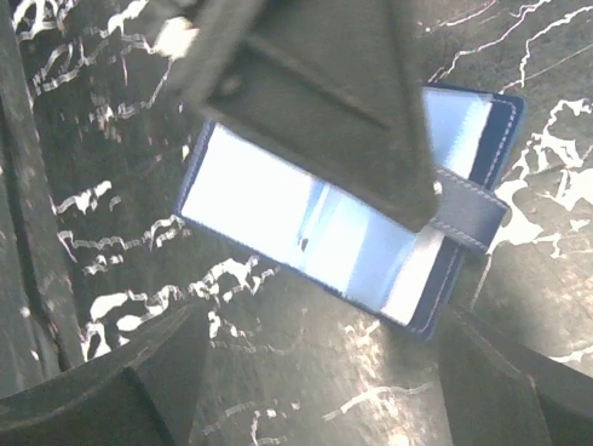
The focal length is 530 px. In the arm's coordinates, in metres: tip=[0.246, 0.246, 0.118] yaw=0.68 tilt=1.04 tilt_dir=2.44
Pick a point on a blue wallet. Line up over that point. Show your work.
Blue wallet: at (385, 266)
Where the gripper would land: (366, 314)
Offset right in the picture ≈ 0.011 m
Offset up in the picture ≈ 0.020 m
Picture right, in the arm's axes = (cos(yaw), sin(yaw)) = (cos(0.68), sin(0.68)) = (0.778, 0.629)
Picture up, in the arm's axes = (-sin(yaw), cos(yaw)) = (-0.629, 0.778)
Move = offset right × picture right + offset up × picture up = 0.011 × (0.778, 0.629) + 0.020 × (-0.629, 0.778) = (-0.004, 0.022) m
Target = tip + move = (0.246, 0.246) + (-0.004, 0.022) = (0.242, 0.268) m
Distance to move = √((-0.004)² + 0.022²) = 0.022 m
Already lined up (within 0.02 m)? 0.022 ≥ 0.02, so no
